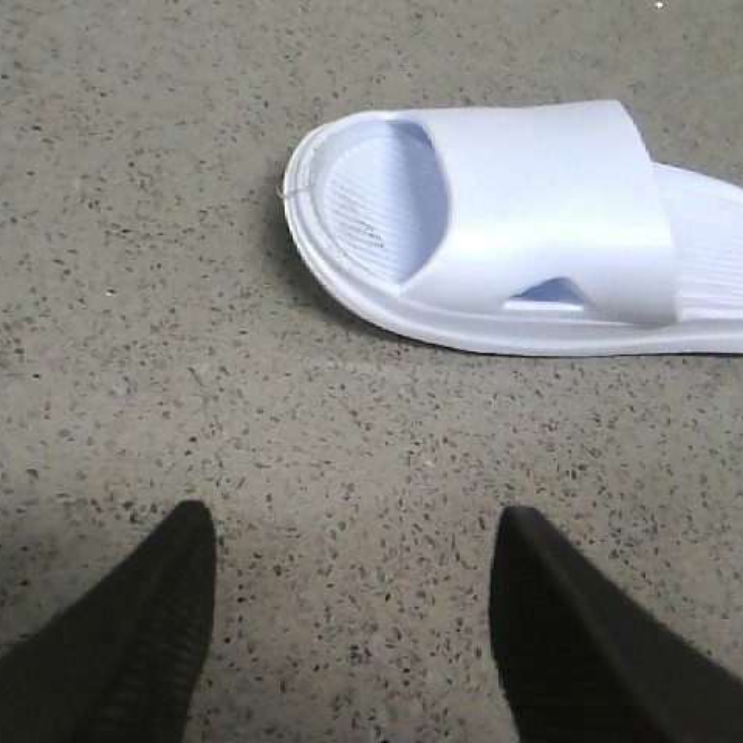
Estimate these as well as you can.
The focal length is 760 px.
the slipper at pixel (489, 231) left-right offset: right 4.3 centimetres
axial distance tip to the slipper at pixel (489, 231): 13.9 centimetres
